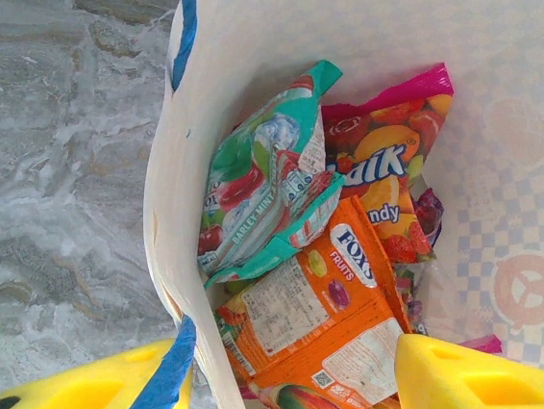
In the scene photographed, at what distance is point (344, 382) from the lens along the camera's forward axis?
0.244 m

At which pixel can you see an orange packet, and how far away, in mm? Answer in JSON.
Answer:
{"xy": [310, 311], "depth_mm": 240}

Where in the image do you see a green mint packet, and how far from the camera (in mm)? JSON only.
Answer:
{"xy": [263, 175], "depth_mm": 240}

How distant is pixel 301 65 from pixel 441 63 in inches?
3.88

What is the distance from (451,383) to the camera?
0.208 ft

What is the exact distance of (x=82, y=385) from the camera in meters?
0.070

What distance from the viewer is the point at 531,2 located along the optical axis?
0.193 m

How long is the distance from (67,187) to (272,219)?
0.734 feet

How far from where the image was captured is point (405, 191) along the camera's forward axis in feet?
0.758

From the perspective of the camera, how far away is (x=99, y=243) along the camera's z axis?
34.6 centimetres

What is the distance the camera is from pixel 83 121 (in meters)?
0.365

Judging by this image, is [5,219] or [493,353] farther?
[5,219]

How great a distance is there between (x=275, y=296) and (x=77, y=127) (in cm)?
25.4

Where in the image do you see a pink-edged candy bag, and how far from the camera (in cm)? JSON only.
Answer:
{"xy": [387, 156], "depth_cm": 24.9}

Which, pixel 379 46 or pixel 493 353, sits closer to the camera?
pixel 379 46

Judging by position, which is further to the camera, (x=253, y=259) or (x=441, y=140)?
(x=441, y=140)

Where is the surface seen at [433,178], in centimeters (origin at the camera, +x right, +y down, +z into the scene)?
(15.2, -2.4, 34.9)

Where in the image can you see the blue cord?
[171,377]

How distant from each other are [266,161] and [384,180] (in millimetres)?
76

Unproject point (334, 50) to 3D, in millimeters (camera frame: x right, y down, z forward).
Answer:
(42, -103, 253)

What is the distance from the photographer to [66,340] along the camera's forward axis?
1.061ft
